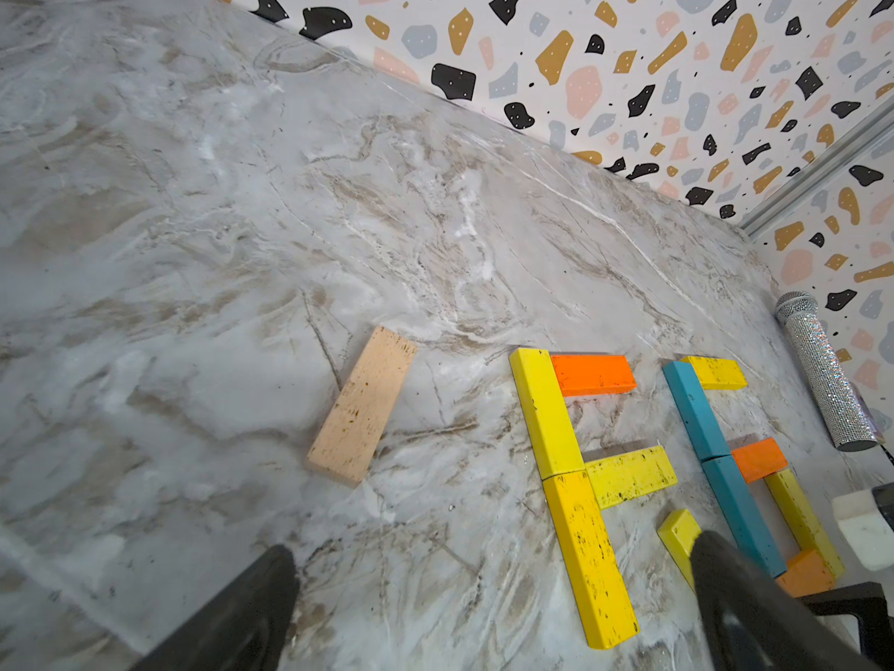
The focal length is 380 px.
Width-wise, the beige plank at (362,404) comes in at 0.03 meters.
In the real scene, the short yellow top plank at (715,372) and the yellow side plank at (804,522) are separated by 0.14 meters, point to point.
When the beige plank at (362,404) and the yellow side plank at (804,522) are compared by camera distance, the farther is the yellow side plank.
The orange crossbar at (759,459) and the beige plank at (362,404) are 0.37 meters apart.
